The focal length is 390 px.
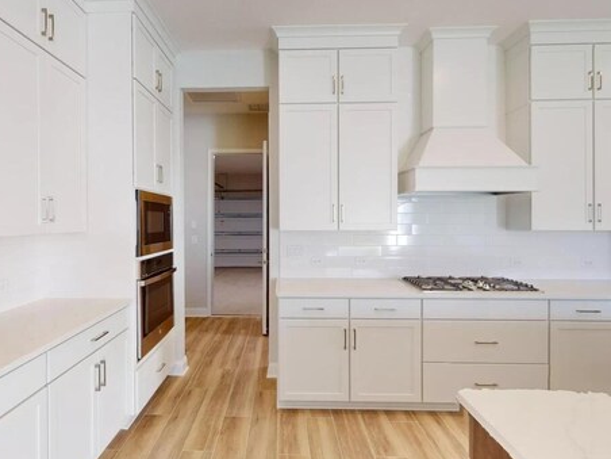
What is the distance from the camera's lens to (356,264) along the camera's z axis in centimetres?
338

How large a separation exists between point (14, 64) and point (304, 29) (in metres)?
1.98

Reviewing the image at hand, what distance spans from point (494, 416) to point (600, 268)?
120 inches

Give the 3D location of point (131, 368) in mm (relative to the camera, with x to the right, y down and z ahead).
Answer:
(-1096, 873, 2407)

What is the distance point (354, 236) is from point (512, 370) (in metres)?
1.43

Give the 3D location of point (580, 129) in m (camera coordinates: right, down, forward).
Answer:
(2.02, -0.75, 3.13)

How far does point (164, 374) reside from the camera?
300 cm

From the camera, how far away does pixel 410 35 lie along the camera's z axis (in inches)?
124

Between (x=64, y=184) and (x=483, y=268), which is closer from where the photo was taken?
(x=64, y=184)

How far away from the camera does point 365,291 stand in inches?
111

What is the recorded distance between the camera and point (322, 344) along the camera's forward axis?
9.21 feet

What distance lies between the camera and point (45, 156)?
1.93 metres

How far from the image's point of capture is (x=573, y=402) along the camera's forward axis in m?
1.17

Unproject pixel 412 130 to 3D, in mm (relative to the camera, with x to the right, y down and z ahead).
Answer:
(876, -823, 3358)

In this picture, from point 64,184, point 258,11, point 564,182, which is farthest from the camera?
point 564,182

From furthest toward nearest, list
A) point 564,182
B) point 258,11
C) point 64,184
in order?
point 564,182
point 258,11
point 64,184

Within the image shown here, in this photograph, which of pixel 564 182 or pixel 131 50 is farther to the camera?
pixel 564 182

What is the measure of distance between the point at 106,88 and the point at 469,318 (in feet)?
9.32

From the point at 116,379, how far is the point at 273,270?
58.6 inches

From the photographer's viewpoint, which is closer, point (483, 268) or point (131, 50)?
point (131, 50)

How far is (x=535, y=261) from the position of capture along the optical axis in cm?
346

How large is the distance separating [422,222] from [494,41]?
155 centimetres

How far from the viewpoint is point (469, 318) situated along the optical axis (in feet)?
9.33
